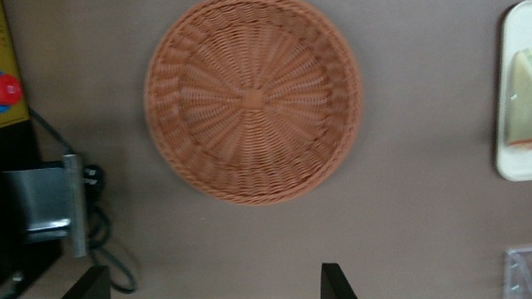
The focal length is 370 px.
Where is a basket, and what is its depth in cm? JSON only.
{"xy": [252, 95], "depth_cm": 53.3}
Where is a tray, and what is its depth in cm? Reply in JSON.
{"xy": [523, 169], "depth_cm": 56.1}
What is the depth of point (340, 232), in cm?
59.2
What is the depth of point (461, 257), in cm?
59.7
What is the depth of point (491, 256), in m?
0.596
